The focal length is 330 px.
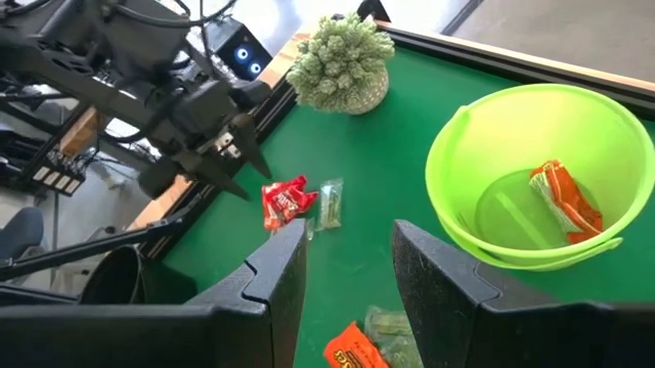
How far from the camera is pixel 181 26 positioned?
12.01 inches

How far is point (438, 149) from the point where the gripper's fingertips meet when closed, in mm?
218

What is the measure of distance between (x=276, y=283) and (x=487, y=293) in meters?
0.040

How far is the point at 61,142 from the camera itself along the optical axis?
4.824 ft

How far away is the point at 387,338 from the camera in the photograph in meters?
0.351

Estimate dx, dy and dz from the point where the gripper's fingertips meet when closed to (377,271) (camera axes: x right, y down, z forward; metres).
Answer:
(0.052, 0.089, 0.288)

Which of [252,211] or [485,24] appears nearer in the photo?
[252,211]

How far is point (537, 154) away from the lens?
1.066 ft

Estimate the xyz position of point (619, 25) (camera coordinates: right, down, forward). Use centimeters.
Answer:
(110.7, -58.5, 123.9)

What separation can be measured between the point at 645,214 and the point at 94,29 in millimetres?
537

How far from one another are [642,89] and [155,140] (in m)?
0.496

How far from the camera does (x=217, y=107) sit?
1.092ft

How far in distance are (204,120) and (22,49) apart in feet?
0.594

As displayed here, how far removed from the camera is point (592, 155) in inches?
10.91

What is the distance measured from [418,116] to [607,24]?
4.401ft

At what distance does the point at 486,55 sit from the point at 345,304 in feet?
1.210

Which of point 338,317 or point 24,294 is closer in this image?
point 338,317

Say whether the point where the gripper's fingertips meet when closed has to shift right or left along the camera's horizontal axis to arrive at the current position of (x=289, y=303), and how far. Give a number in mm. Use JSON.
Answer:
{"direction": "left", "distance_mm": 19}

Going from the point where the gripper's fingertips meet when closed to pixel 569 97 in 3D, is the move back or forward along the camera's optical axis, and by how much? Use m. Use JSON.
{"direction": "forward", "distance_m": 0.149}

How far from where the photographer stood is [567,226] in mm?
299

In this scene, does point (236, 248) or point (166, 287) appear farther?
point (236, 248)

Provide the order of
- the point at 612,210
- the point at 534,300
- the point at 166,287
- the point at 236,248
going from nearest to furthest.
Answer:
the point at 534,300, the point at 612,210, the point at 166,287, the point at 236,248

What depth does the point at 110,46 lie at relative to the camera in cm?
30.4

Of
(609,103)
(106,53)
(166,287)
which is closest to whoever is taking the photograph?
(609,103)

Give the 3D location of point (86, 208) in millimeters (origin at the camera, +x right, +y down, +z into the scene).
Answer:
(-2072, 235, 2874)

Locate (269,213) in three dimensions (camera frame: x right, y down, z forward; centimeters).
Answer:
(-8.4, 4.9, 51.3)

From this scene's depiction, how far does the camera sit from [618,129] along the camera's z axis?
0.773 feet
